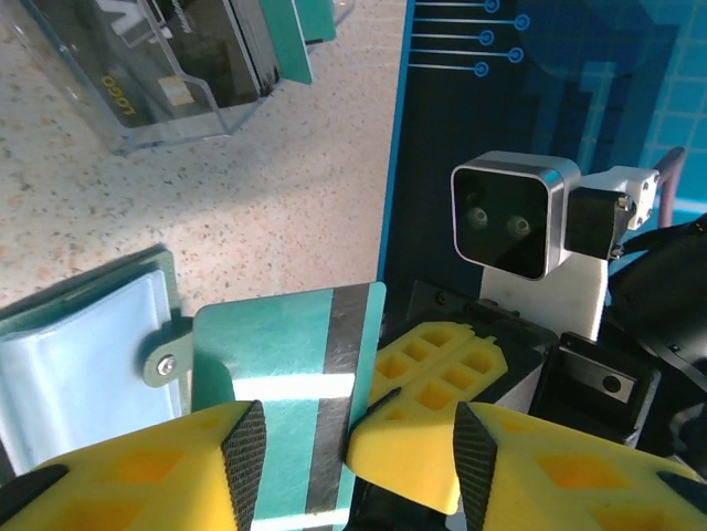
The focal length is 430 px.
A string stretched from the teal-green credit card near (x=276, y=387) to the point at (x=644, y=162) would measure 57.7 cm.
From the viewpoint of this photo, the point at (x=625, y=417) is 15.5 cm away.
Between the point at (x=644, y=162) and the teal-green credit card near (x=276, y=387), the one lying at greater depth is the point at (x=644, y=162).
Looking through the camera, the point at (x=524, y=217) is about 15.6 cm away.
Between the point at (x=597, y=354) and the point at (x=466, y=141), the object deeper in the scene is the point at (x=466, y=141).
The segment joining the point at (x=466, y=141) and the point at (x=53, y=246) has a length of 52.7 cm.
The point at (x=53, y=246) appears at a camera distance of 15.5 cm.
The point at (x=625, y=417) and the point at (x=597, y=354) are 2.4 cm apart.
